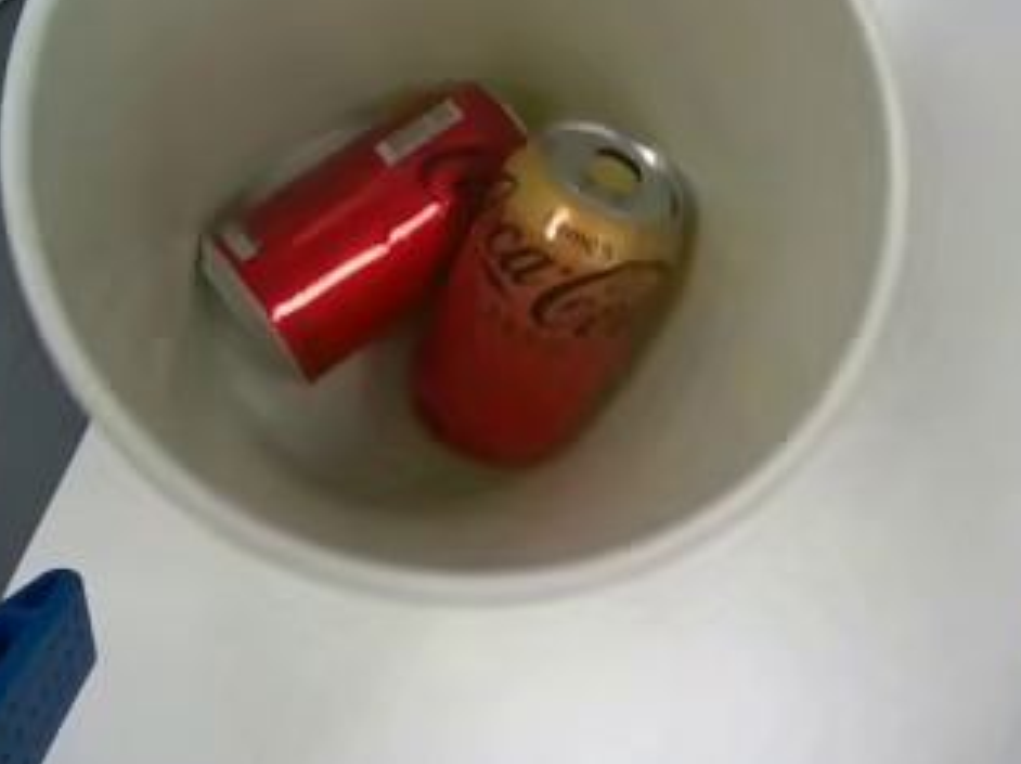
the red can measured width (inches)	2.4
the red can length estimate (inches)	4.6
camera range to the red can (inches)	17.1
